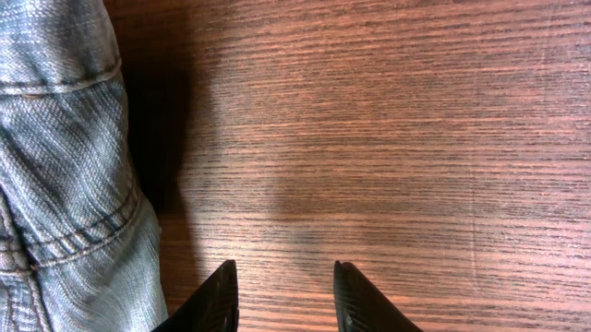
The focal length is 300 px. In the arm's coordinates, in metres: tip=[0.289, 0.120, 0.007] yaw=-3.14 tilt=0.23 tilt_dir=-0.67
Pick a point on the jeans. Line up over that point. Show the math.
Jeans: pixel (80, 230)
Where the gripper would land: (301, 242)
Offset right in the picture ≈ -0.063 m
Offset up in the picture ≈ 0.015 m
Picture right, in the arm's axes = (cos(yaw), sin(yaw)) = (cos(-3.14), sin(-3.14)) = (-1.000, -0.002)
Picture up, in the arm's axes = (-sin(yaw), cos(yaw)) = (0.002, -1.000)
Move = offset right * picture right + offset up * picture up = -0.063 * (-1.000, -0.002) + 0.015 * (0.002, -1.000) = (0.063, -0.015) m
New position = tip + move = (0.289, 0.120) + (0.063, -0.015) = (0.352, 0.105) m
Distance to move = sqrt(0.063^2 + (-0.015)^2) = 0.065 m
Lined up already (within 0.02 m)? 0.065 >= 0.02, so no
